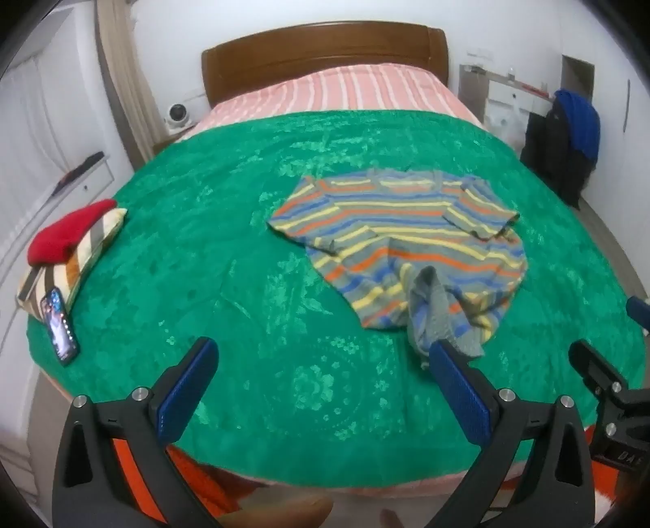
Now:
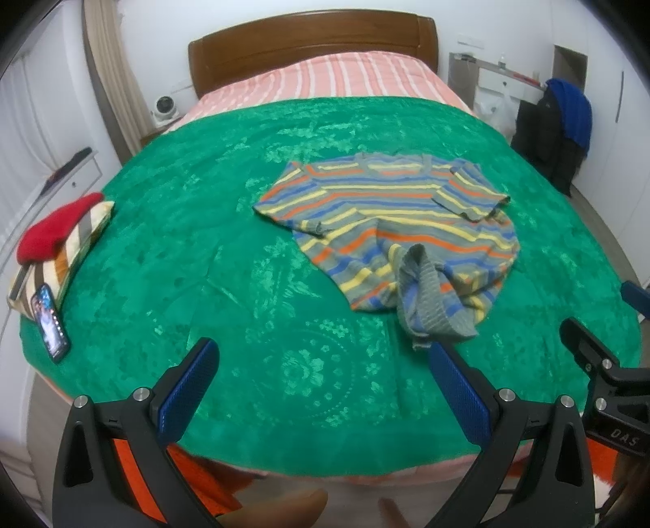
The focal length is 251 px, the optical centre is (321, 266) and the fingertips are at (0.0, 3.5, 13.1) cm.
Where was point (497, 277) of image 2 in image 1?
[505, 296]
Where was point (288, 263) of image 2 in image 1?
[301, 280]
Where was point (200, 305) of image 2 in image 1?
[213, 319]
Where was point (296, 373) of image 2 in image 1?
[306, 388]
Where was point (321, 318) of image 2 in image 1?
[333, 335]
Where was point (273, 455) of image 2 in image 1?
[280, 465]
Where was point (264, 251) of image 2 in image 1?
[277, 266]
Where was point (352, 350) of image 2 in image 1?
[362, 367]
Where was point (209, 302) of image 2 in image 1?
[221, 316]
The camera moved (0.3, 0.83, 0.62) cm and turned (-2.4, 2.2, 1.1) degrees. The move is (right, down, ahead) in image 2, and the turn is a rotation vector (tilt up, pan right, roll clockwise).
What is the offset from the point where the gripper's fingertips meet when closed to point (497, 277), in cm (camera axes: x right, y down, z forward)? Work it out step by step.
In image 1: (505, 296)
Lens distortion: too large to triangulate
Depth ≈ 24.4 cm
Right of the camera ≈ 20.8 cm
Down from the camera ≈ 1.3 cm
Offset = (right, down, depth) − fingertips = (20.8, 1.3, 24.4) − (0.0, 3.5, 13.1) = (20.8, -2.2, 11.3) cm
Between the fingers? no
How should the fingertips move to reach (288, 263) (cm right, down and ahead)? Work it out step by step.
In image 1: (301, 280)
Lens distortion: small
Corrected for the turn = (301, 280) rotated by (2.4, -2.2, -1.1) degrees = (291, 270)
Disparity in y = 270 − 263 = 7 px, too small to triangulate
Depth ≈ 31.8 cm
Right of the camera ≈ -4.3 cm
Down from the camera ≈ -0.5 cm
Offset = (right, down, depth) − fingertips = (-4.3, -0.5, 31.8) − (0.0, 3.5, 13.1) = (-4.3, -4.0, 18.7) cm
Between the fingers? no
